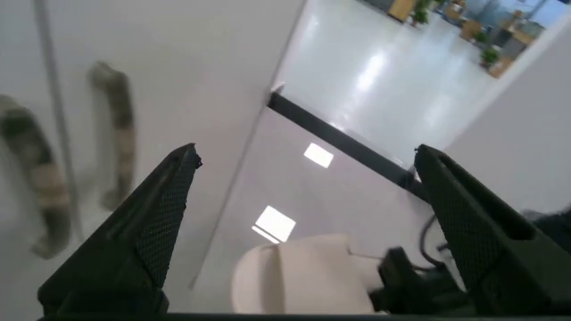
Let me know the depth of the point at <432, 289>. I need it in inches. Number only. 11.1
